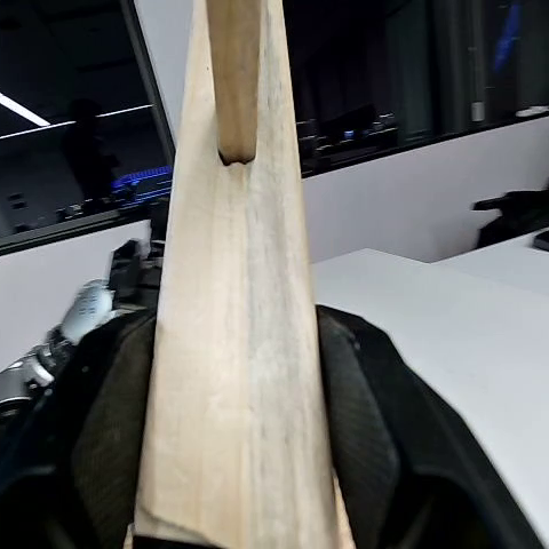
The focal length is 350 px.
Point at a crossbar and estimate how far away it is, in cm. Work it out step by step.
Location: (231, 70)
Endpoints: (214, 82), (257, 82)
Size in the image = 257 - 214 = 43 px
Real size ≈ 1.1 cm
Depth = focal length * real size / size in the image = 350 * 1.1 / 43 = 9.0 cm
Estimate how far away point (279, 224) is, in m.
0.10
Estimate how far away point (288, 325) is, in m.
0.09
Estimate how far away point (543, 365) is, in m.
0.42
